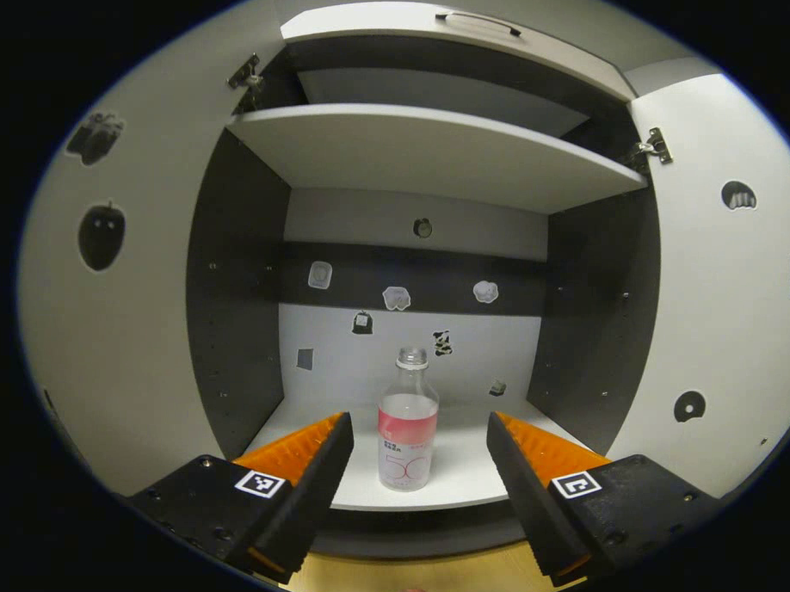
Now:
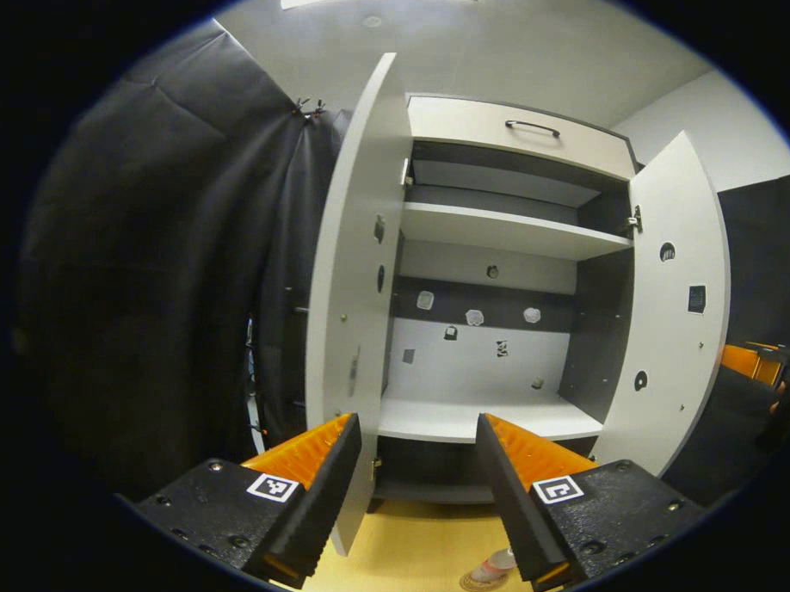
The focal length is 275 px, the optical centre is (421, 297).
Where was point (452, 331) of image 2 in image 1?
[364, 321]
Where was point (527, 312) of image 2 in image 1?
[479, 288]
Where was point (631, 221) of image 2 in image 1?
[643, 148]
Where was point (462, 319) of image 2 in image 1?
[378, 302]
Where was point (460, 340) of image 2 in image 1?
[378, 333]
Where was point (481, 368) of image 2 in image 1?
[413, 372]
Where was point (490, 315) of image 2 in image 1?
[420, 294]
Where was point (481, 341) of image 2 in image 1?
[410, 333]
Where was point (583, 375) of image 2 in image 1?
[564, 378]
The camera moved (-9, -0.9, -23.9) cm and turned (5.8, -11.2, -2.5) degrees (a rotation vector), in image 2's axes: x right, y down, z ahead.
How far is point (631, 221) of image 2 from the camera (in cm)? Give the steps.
In image 1: (643, 148)
Lens distortion: too large to triangulate
Depth ≈ 40.3 cm
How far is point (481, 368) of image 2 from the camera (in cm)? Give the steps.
In image 1: (413, 372)
Lens distortion: too large to triangulate
Depth ≈ 70.0 cm
